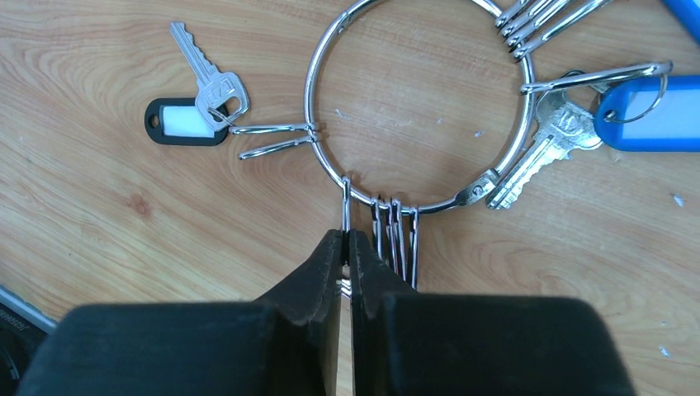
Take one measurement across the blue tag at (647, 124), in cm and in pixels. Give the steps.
Physical size ≈ 2.2 cm
Edges: (647, 77), (647, 151)
Apparent size = 151 - 77 = 74 px
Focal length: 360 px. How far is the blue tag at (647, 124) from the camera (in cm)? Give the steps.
Depth = focal length × physical size / apparent size = 360 × 2.2 / 74 = 10.7 cm
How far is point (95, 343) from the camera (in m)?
0.032
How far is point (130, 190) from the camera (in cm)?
19.1
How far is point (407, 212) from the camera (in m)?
0.140
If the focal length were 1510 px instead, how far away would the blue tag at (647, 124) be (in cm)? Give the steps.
Depth = focal length × physical size / apparent size = 1510 × 2.2 / 74 = 44.9 cm
